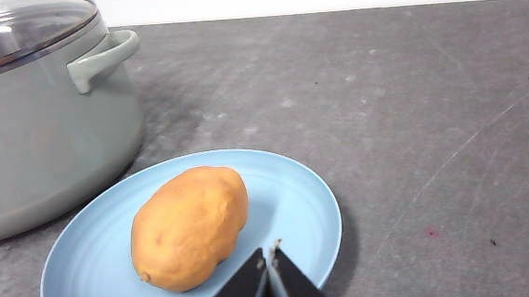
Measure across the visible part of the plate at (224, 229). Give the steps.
Actual span: about 19.9 cm
Edge pixels: (41, 286), (333, 196)
Apparent span = sqrt((333 - 41)^2 + (286 - 196)^2) = 306 px
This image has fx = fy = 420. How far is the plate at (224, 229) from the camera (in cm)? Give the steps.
Distance = focal length * actual span / apparent span = 420 * 19.9 / 306 = 27.3 cm
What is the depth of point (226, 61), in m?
0.605
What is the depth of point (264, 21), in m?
0.729
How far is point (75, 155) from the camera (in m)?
0.329
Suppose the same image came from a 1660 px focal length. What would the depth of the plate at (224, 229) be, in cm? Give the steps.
Distance = focal length * actual span / apparent span = 1660 * 19.9 / 306 = 108.0 cm
